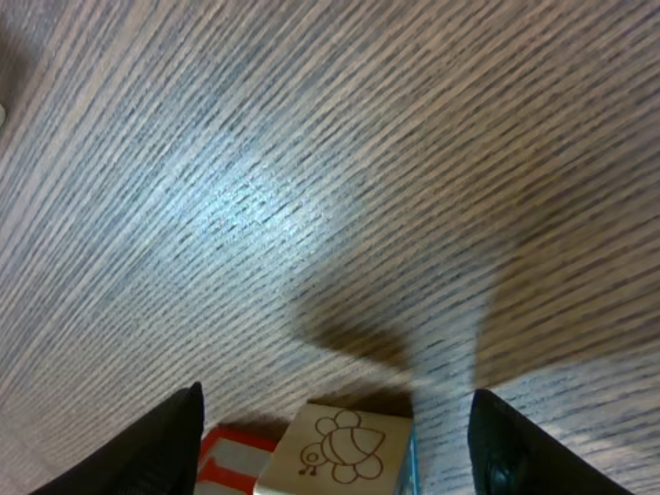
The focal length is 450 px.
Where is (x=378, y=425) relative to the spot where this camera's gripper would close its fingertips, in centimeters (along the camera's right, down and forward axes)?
(1.1, 1.0, 1.6)

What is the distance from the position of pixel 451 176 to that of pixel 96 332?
121 millimetres

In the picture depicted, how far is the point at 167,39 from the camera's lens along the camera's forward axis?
3.77 inches

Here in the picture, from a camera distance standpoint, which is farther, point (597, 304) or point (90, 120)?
point (90, 120)

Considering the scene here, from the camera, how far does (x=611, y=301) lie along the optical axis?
3.33 inches

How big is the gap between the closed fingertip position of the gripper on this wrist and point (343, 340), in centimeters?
1.9

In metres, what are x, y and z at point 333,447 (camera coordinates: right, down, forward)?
(0.001, 0.047, 0.106)

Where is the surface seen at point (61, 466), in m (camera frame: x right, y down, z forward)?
(-0.113, 0.092, 0.187)

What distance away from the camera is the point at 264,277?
0.111 meters

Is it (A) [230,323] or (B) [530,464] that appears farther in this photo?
(A) [230,323]

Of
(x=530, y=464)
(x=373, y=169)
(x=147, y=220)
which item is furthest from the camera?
(x=147, y=220)

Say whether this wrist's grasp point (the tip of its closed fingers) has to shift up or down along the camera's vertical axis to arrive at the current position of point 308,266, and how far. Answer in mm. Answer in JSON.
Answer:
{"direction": "up", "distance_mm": 30}

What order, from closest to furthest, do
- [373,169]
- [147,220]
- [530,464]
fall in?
[530,464]
[373,169]
[147,220]

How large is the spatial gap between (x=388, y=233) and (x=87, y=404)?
0.441ft

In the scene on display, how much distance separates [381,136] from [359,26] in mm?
20

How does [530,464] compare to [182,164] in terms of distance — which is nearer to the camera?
[530,464]

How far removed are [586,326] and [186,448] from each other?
82 mm

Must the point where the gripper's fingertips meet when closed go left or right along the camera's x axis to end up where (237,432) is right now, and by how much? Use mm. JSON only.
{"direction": "left", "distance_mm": 30}

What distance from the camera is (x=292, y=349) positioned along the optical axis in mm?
117

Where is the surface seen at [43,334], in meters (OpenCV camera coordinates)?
(-0.099, 0.030, 0.154)

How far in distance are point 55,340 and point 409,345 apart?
0.123 meters

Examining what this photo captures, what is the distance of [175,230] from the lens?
11.5 cm

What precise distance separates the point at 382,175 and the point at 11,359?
6.36 inches

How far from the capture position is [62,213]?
0.128m

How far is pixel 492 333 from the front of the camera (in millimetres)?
96

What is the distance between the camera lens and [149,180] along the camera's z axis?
0.112m

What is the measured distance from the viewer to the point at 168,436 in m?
0.076
